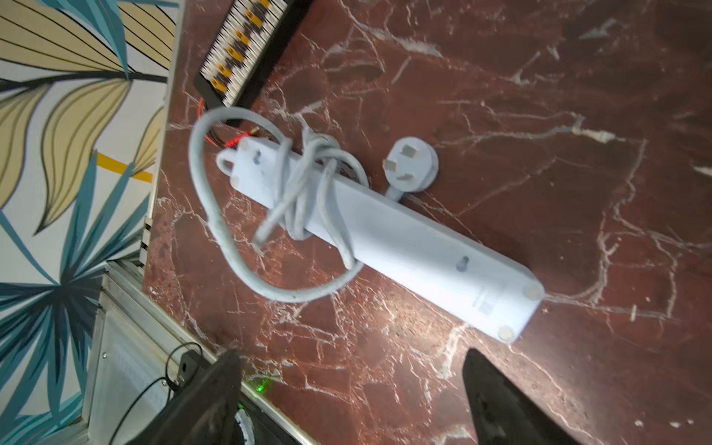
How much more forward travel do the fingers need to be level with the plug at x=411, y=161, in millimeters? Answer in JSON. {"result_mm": 111}
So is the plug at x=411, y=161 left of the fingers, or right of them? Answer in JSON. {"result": "right"}
